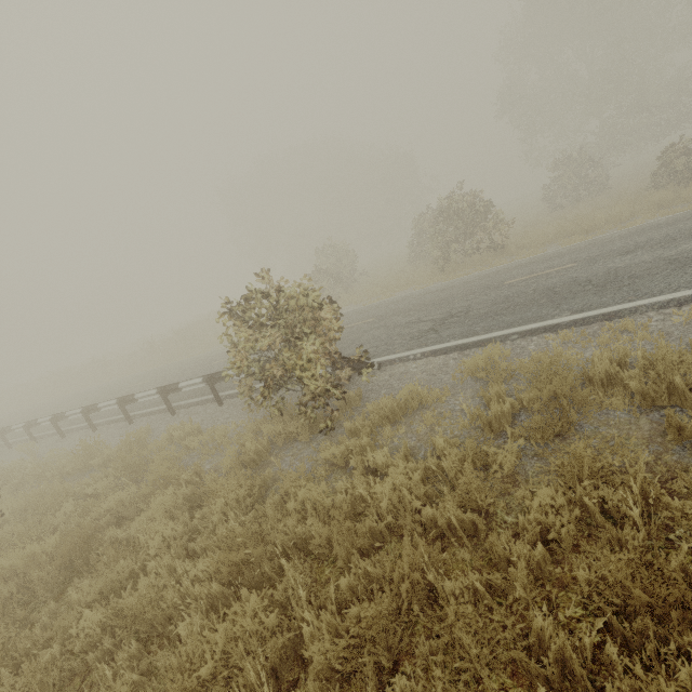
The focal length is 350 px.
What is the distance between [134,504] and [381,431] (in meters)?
4.50

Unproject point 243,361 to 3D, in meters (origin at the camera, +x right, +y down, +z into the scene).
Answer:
(-1.66, 0.25, 5.62)

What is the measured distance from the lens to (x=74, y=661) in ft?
11.5

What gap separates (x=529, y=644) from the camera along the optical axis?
2.45 meters

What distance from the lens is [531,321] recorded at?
273 inches

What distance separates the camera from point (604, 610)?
2.32 m

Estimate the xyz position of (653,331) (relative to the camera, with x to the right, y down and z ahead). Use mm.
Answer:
(4723, -224, 5312)

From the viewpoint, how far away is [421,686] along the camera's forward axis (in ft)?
7.43

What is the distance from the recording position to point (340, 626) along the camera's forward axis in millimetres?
2752

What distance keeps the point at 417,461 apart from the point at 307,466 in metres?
1.76

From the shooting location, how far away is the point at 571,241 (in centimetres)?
1264

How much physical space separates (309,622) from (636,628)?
2.23 m

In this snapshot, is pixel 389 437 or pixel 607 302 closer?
pixel 389 437

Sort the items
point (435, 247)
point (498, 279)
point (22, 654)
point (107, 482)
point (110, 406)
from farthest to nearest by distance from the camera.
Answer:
point (435, 247) → point (110, 406) → point (498, 279) → point (107, 482) → point (22, 654)

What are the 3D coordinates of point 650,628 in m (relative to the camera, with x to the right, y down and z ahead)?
(1.87, 1.74, 2.13)

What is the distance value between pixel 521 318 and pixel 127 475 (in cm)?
861

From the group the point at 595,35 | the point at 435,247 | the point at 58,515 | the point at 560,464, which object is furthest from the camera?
the point at 595,35

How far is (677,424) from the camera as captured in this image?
326 centimetres

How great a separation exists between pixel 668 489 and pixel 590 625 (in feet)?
4.95

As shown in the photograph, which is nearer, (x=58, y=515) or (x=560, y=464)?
(x=560, y=464)

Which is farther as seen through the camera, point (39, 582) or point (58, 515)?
point (58, 515)

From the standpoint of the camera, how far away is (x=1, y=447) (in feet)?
51.0
